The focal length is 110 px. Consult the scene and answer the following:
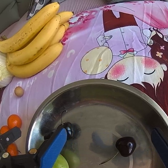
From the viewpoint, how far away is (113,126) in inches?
5.75

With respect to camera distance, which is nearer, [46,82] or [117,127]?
[117,127]

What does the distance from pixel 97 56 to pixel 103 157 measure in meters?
0.169

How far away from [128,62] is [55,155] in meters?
0.165

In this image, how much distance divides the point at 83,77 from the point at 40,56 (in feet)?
0.412

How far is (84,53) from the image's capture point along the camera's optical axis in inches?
8.56

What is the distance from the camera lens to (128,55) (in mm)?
178

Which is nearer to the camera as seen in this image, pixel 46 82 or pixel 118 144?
pixel 118 144

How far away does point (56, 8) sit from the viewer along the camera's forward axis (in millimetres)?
195

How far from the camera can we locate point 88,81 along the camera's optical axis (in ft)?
0.510

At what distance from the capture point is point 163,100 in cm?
12.8

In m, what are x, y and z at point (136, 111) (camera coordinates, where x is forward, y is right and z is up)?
(0.133, 0.070, -0.037)

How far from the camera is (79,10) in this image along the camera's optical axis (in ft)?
1.106

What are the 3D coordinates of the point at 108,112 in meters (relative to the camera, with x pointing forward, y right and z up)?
(0.156, 0.036, -0.041)

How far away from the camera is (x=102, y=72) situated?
180 mm

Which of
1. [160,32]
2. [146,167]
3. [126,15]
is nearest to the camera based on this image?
[146,167]

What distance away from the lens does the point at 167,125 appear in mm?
93

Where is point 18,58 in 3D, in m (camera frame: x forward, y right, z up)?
(0.222, -0.153, 0.061)

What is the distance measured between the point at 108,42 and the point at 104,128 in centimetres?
16.0

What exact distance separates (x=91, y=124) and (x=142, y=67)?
121 mm

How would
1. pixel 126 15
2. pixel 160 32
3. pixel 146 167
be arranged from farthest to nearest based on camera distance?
1. pixel 126 15
2. pixel 160 32
3. pixel 146 167

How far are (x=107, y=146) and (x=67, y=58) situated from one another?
7.19 inches

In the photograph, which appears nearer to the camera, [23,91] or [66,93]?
[66,93]
